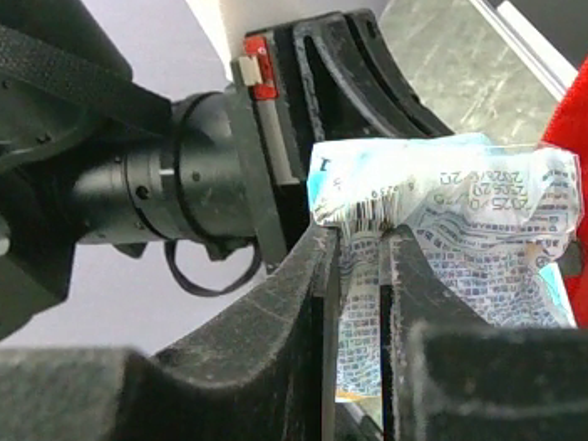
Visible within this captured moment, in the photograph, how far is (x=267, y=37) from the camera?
0.666ft

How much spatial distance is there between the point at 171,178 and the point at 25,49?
63 mm

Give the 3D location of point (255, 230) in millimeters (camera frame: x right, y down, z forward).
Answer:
(-13, 3, 243)

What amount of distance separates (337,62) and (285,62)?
16mm

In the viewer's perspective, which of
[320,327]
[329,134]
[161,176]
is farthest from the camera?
[161,176]

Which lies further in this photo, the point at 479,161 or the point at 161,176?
the point at 161,176

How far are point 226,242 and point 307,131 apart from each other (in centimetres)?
6.4

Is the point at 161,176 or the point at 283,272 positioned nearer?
the point at 283,272

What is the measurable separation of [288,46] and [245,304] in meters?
0.126

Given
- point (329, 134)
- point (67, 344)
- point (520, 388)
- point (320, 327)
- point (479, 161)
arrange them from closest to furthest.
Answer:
point (520, 388)
point (320, 327)
point (479, 161)
point (329, 134)
point (67, 344)

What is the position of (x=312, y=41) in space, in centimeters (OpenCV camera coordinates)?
(0.6, -5.8, 21.0)

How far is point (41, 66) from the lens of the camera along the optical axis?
218 mm

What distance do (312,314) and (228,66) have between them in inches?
4.95

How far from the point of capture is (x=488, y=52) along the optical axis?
1.732ft

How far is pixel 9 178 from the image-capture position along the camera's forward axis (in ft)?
0.881

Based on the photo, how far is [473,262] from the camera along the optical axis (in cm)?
14.9

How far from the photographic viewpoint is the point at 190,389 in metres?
0.045

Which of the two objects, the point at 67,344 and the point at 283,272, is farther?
the point at 67,344

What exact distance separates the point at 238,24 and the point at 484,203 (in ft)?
0.373

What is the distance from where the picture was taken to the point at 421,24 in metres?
0.632

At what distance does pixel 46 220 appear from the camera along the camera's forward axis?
27.9cm

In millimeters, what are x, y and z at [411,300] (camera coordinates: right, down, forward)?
(17, 12, 96)

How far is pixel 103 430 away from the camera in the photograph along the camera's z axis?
4.1 cm
